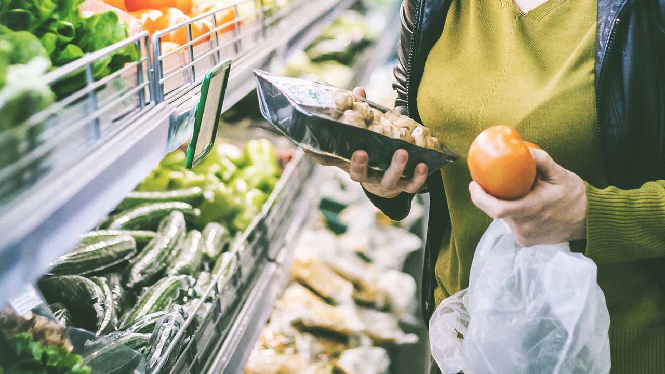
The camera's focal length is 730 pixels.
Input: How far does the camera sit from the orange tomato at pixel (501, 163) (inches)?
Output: 25.8 inches
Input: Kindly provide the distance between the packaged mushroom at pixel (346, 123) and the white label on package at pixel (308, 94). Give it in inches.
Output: 2.1 inches
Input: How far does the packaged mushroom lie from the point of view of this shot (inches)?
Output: 29.4 inches
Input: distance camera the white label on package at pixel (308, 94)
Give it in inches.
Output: 30.0 inches
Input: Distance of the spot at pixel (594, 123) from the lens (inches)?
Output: 29.5 inches
